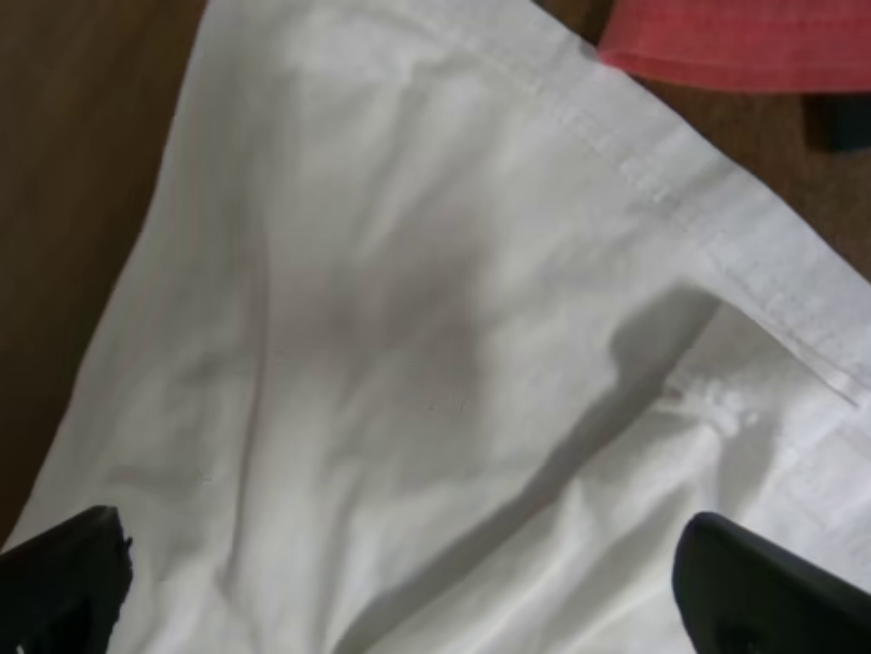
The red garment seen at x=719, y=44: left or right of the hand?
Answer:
Right.
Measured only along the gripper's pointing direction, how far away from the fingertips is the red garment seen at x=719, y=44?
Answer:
0.084 metres.
